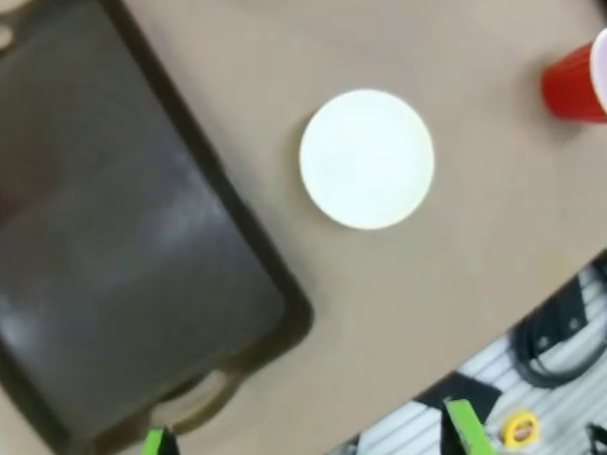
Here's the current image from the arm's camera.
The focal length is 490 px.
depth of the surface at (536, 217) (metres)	0.44
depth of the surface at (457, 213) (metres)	0.43
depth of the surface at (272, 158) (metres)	0.40
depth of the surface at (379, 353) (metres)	0.44
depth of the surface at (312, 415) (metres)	0.45
